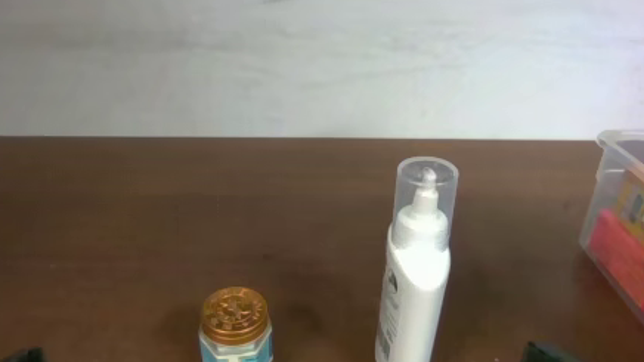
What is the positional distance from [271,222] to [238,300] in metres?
0.178

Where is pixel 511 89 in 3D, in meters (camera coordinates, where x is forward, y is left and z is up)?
(0.613, -0.233, 0.113)

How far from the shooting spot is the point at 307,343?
320 millimetres

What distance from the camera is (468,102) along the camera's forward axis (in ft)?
2.036

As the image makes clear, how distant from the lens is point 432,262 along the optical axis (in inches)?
9.50

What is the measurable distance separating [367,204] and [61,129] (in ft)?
1.410

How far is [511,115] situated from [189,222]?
0.427 meters

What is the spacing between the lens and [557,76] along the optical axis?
1.990 ft

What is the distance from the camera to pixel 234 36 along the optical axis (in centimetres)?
57.4

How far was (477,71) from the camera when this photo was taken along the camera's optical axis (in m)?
0.602

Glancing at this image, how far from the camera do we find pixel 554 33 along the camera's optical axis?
58.3cm

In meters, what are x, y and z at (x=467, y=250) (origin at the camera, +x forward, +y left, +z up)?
(0.421, -0.125, -0.060)

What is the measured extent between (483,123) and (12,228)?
552mm

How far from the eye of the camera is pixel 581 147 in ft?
2.056

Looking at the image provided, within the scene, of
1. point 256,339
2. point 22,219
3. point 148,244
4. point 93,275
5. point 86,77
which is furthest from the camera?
point 86,77

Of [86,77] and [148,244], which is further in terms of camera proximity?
[86,77]

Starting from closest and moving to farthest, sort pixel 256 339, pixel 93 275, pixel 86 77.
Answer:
pixel 256 339
pixel 93 275
pixel 86 77

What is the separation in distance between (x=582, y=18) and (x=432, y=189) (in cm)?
46.0

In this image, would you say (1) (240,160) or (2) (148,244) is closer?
(2) (148,244)

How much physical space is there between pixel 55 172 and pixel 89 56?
0.500ft

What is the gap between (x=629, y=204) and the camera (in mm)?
368

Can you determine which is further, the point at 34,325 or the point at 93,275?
the point at 93,275

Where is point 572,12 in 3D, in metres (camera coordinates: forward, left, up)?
(0.572, -0.284, 0.192)
